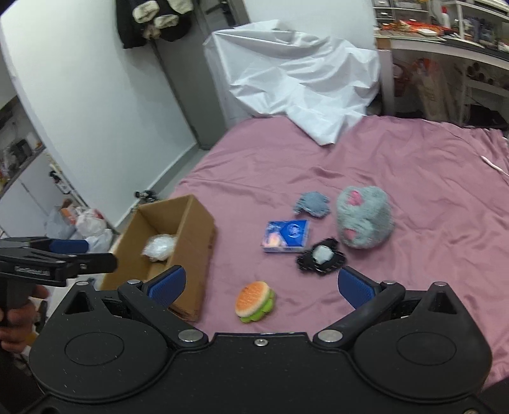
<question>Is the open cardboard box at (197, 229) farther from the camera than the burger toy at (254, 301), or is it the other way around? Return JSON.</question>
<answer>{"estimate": "open cardboard box"}</answer>
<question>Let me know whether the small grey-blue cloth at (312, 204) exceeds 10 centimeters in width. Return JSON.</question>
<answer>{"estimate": false}</answer>
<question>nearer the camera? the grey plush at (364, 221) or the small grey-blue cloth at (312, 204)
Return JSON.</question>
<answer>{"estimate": "grey plush"}</answer>
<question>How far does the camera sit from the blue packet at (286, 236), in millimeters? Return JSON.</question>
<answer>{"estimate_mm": 360}</answer>
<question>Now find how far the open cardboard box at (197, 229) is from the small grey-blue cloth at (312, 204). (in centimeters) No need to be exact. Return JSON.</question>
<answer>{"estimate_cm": 19}</answer>
